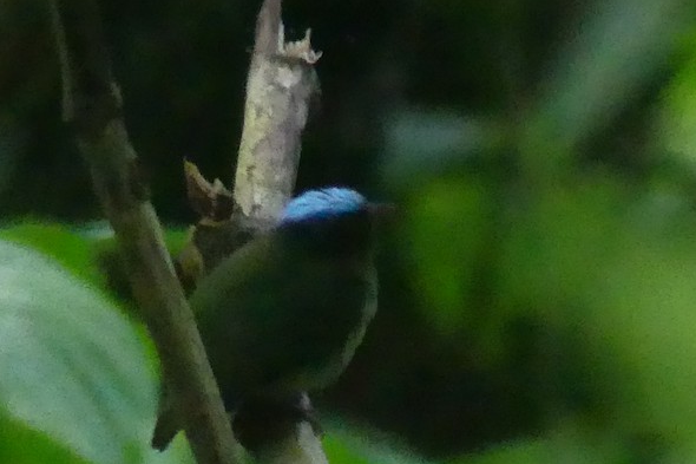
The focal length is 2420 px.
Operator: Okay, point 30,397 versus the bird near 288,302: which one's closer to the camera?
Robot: Point 30,397.
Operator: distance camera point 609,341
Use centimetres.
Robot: 23.8 centimetres.
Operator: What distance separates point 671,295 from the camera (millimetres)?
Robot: 238 millimetres.
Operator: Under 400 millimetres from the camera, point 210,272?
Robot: No.
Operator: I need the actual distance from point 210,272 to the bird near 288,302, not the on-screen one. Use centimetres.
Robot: 2.0 centimetres.
